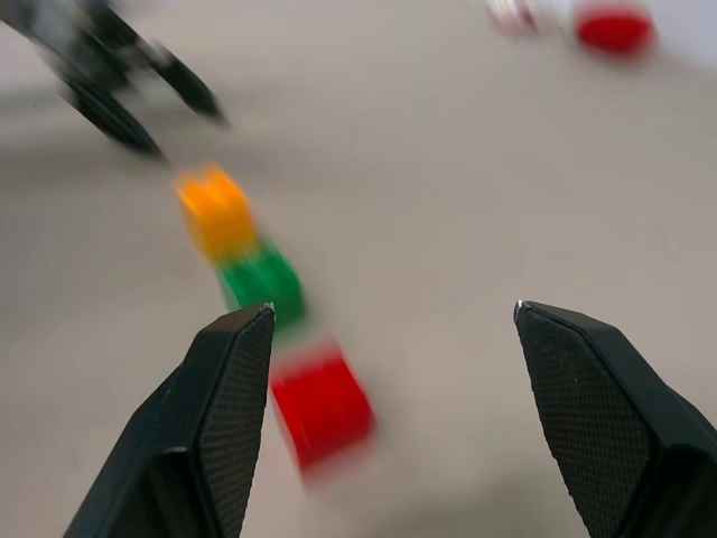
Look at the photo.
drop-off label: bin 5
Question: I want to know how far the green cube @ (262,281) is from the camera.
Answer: 19.9 centimeters

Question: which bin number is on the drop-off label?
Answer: the label says bin 5.

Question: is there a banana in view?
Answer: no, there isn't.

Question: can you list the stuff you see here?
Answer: a red block, a green block, a yellow-orange block, two dark gripper jaws, a dark pronged thing, and some blurry red and white items at the top right.

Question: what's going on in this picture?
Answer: a dark gripper is over a pale surface with a few colourful blocks on it, and another dark gripper-like thing is at the top left.

